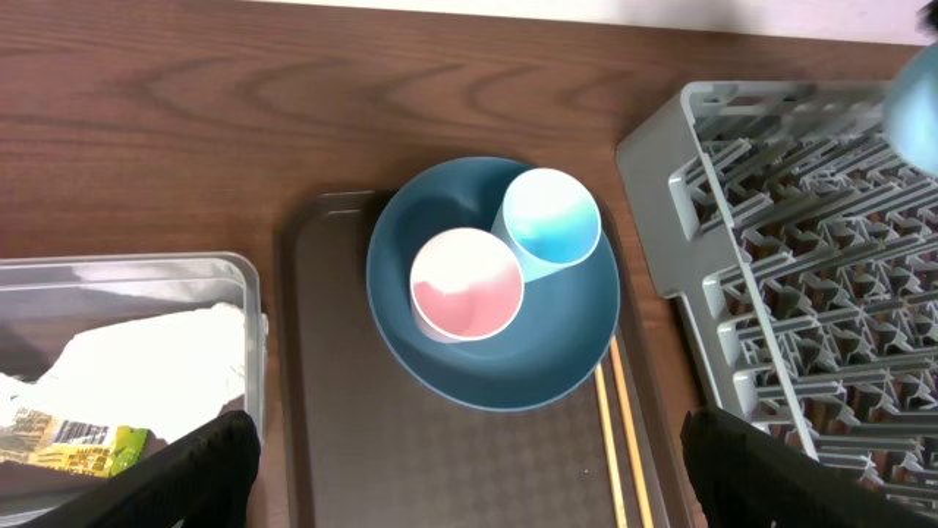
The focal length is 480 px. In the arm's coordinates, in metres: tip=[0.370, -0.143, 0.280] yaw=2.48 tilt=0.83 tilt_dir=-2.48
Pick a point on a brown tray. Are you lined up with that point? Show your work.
Brown tray: pixel (408, 461)
Going straight down, the gripper lands at: (368, 433)
Error right in the picture ~ 0.030 m
Error up in the picture ~ -0.019 m
Picture right, in the arm's axes = (cos(yaw), sin(yaw)) = (cos(2.48), sin(2.48)) = (-0.789, 0.614)
Picture up, in the arm's axes = (-sin(yaw), cos(yaw)) = (-0.614, -0.789)
Move = error right * picture right + error up * picture up = 0.030 * (-0.789, 0.614) + (-0.019) * (-0.614, -0.789) = (-0.012, 0.033) m
Goal = tip + move = (0.370, -0.143) + (-0.012, 0.033) = (0.358, -0.110) m
Length of the move = sqrt((-0.012)**2 + 0.033**2) = 0.035 m
Lined up (within 0.02 m)? 0.035 >= 0.02, so no
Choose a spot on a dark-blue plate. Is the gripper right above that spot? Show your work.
Dark-blue plate: pixel (506, 373)
Going straight down, the gripper lands at: (368, 433)
Error right in the picture ~ 0.104 m
Error up in the picture ~ 0.048 m
Picture right, in the arm's axes = (cos(yaw), sin(yaw)) = (cos(2.48), sin(2.48)) = (-0.789, 0.614)
Picture up, in the arm's axes = (-sin(yaw), cos(yaw)) = (-0.614, -0.789)
Move = error right * picture right + error up * picture up = 0.104 * (-0.789, 0.614) + 0.048 * (-0.614, -0.789) = (-0.112, 0.026) m
Goal = tip + move = (0.370, -0.143) + (-0.112, 0.026) = (0.258, -0.117) m
Length of the move = sqrt((-0.112)**2 + 0.026**2) = 0.115 m
Lined up (within 0.02 m)? 0.115 >= 0.02, so no
